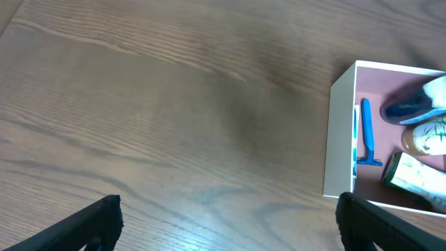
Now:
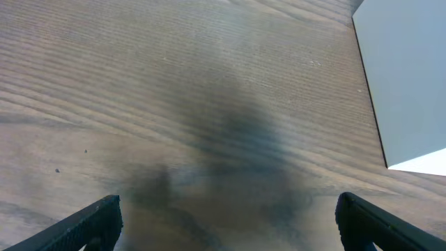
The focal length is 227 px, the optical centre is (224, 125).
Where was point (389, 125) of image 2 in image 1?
[328, 174]
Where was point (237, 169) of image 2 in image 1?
[241, 191]
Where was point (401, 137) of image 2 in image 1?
[329, 183]
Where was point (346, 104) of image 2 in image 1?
[309, 156]
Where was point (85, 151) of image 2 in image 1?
[172, 178]
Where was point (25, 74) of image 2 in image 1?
[142, 136]
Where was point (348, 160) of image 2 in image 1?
[302, 189]
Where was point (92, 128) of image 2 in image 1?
[174, 166]
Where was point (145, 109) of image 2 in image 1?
[198, 157]
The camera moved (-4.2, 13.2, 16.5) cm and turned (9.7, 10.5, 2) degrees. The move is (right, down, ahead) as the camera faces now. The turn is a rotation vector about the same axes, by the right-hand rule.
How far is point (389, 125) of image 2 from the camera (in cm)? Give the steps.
Same point in image 1: (328, 174)
Lens distortion: small
With the camera's turn undone = (328, 174) rotated by (-9.7, -10.5, -2) degrees = (287, 209)
Disparity in x = 287 - 389 = -102 px
Pixels from centre = 287 - 224 = 63 px
Depth = (focal length × move right - pixels from centre × move ahead) / disparity = (227 × (-4.2) - 63 × 16.5) / (-102) = (-953.4 - 1039.5) / (-102) = -1992.9 / (-102) = 19.5 cm
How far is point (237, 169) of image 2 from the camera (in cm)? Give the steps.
Same point in image 1: (241, 191)
Lens distortion: small
With the camera's turn undone = (241, 191) rotated by (-9.7, -10.5, -2) degrees = (202, 236)
Disparity in y = 236 - 169 = 67 px
Pixels from centre = 236 - 125 = 111 px
Depth = (focal length × move down - pixels from centre × move ahead) / disparity = (227 × 13.2 - 111 × 16.5) / 67 = (2996.4 - 1831.5) / 67 = 1164.9 / 67 = 17.4 cm
